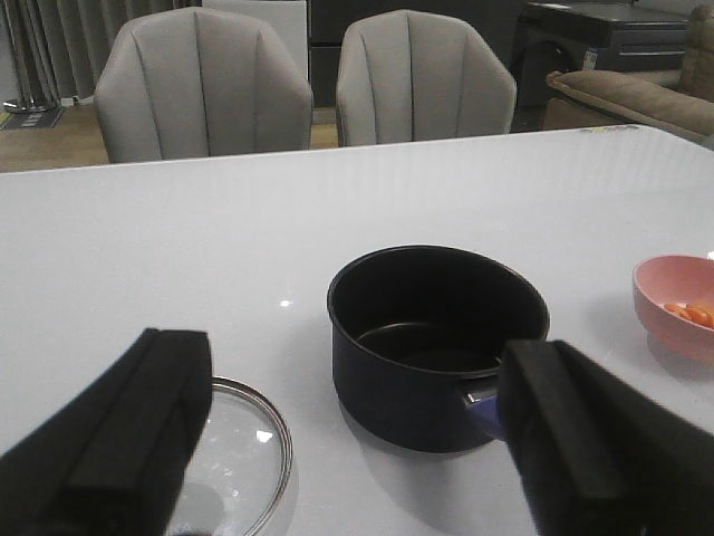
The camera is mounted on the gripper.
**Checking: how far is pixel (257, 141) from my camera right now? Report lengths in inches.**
53.1 inches

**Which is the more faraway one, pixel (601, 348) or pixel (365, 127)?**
Pixel (365, 127)

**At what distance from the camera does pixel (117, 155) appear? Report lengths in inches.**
47.8 inches

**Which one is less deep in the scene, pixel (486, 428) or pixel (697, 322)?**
Pixel (486, 428)

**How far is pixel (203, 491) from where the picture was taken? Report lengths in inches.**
14.9 inches

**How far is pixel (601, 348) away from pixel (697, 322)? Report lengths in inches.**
4.0 inches

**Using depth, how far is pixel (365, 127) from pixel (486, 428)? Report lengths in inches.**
43.0 inches

